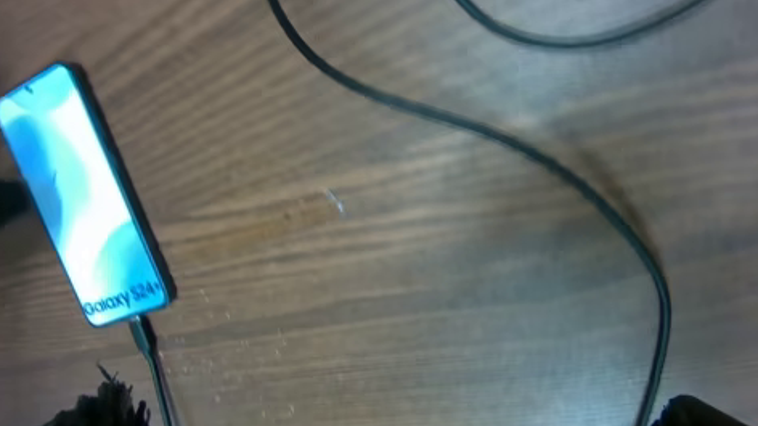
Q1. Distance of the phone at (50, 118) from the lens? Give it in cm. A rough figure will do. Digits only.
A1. 31

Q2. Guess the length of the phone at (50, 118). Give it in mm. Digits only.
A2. 156

